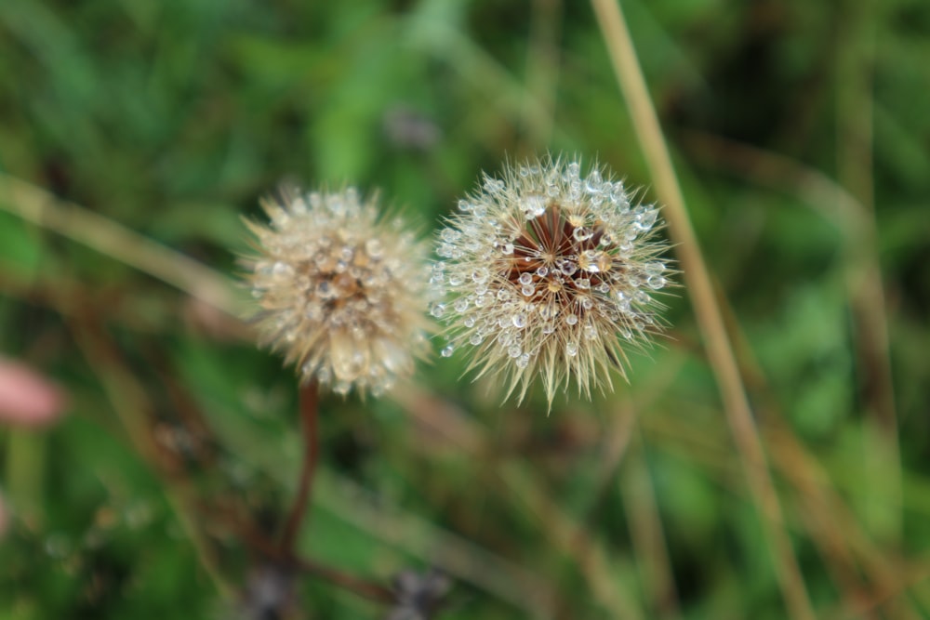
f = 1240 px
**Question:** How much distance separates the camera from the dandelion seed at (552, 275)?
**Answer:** 10.2 cm

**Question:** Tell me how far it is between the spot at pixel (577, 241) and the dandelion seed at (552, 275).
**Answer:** 0.3 cm

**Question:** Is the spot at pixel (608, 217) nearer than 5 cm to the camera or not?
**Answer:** No

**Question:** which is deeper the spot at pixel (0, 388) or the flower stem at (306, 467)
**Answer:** The spot at pixel (0, 388)

